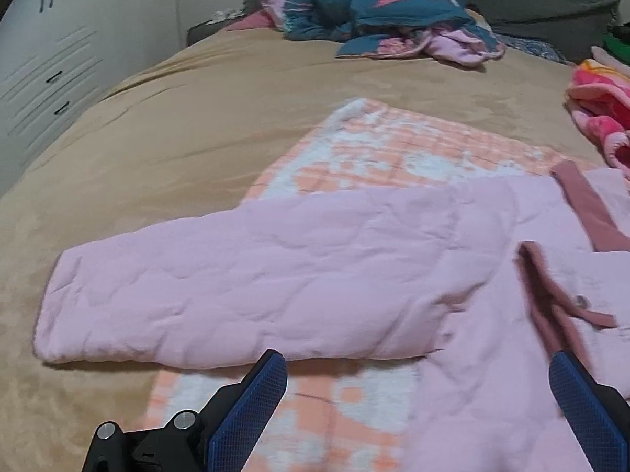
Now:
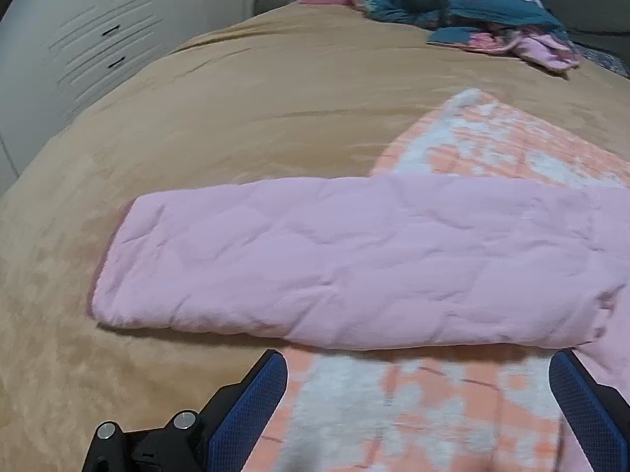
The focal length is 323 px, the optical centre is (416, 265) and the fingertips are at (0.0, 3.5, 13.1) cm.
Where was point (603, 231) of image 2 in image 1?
[470, 227]
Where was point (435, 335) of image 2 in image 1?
[255, 353]
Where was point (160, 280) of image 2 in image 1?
[75, 321]
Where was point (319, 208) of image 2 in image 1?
[184, 246]
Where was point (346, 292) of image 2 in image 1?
[187, 320]
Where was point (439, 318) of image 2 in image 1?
[255, 337]
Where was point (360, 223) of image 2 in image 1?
[210, 256]
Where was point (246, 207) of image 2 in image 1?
[133, 252]
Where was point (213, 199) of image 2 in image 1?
[112, 248]
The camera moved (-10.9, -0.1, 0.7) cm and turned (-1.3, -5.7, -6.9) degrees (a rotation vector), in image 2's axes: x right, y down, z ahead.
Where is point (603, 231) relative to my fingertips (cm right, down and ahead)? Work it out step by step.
Match in image 1: (470, 227)
Lens distortion: too large to triangulate
Estimated depth ~ 29.6 cm
Right of the camera ~ 19.5 cm
Down from the camera ~ -3.6 cm
Offset = (right, down, depth) - fingertips = (19.5, -3.6, 29.6) - (0.0, 3.5, 13.1) = (19.5, -7.1, 16.5) cm
Is that point where the fingertips would close? no
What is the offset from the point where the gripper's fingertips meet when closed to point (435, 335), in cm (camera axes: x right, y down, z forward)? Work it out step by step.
Match in image 1: (255, 353)
Lens distortion: too large to triangulate
Estimated depth ~ 20.2 cm
Right of the camera = (x - centre x) * depth / focal length = (435 - 416) * 20.2 / 323 = 1.2 cm
Down from the camera = (y - centre y) * depth / focal length = (335 - 265) * 20.2 / 323 = 4.4 cm
Offset = (right, down, depth) - fingertips = (1.2, 4.4, 20.2) - (0.0, 3.5, 13.1) = (1.2, 0.9, 7.1) cm
Is that point where the fingertips would close? no
